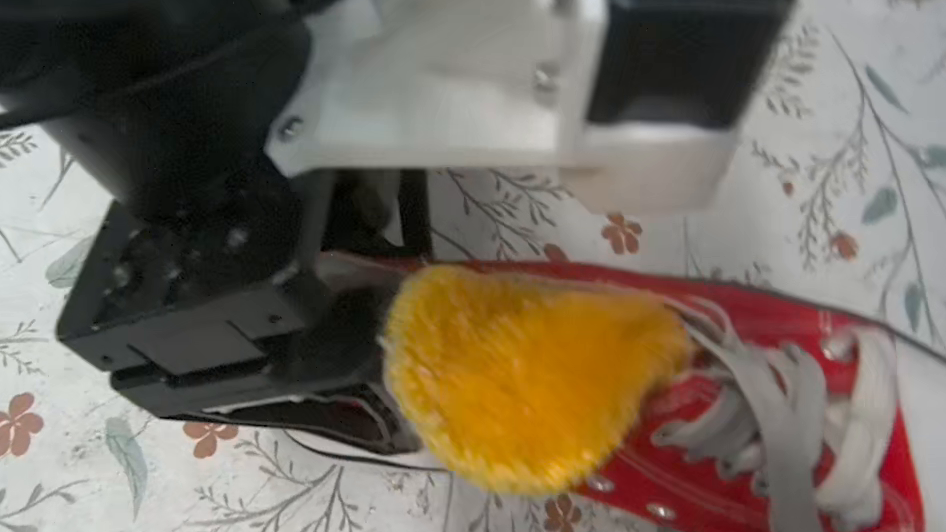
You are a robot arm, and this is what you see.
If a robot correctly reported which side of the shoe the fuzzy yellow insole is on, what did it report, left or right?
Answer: Left.
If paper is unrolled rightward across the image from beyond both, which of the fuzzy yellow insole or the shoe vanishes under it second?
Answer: The shoe.
